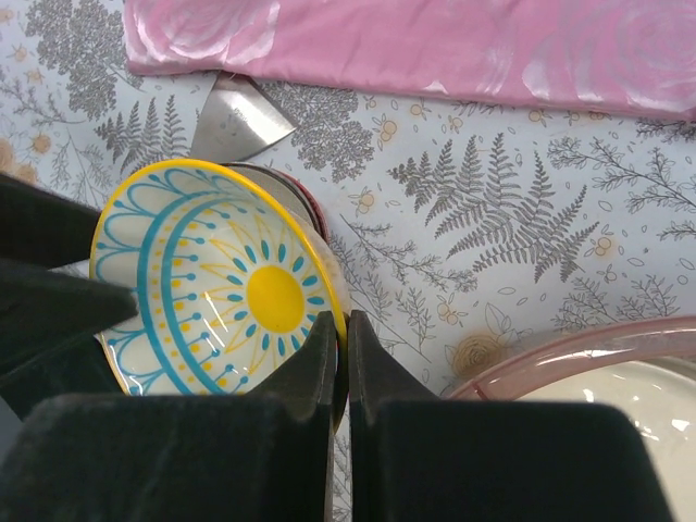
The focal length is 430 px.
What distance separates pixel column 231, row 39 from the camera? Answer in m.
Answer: approx. 0.334 m
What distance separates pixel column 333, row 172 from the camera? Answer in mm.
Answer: approx. 350 mm
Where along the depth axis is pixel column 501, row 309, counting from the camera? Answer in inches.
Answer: approx. 12.7 in
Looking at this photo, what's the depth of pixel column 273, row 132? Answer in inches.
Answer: approx. 14.1 in
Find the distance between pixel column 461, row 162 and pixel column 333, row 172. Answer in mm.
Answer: approx. 102 mm
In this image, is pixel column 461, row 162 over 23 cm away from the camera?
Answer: yes
